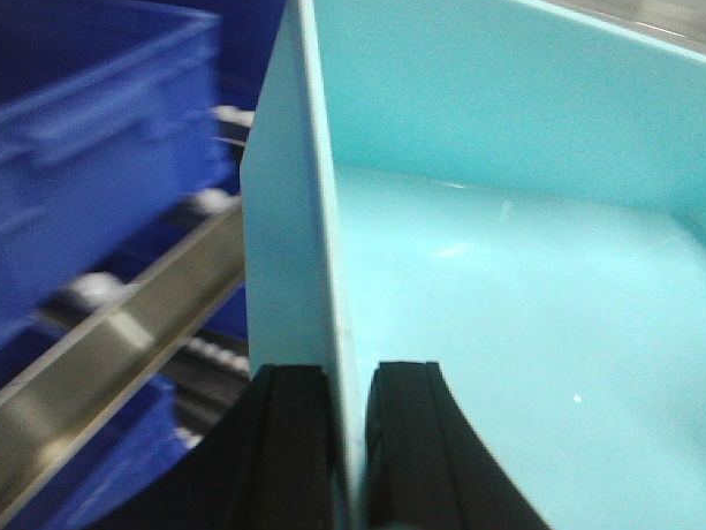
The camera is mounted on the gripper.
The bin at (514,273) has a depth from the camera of 25.9 cm.
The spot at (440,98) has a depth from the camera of 22.5 cm.
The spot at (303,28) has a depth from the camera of 14.4 cm.
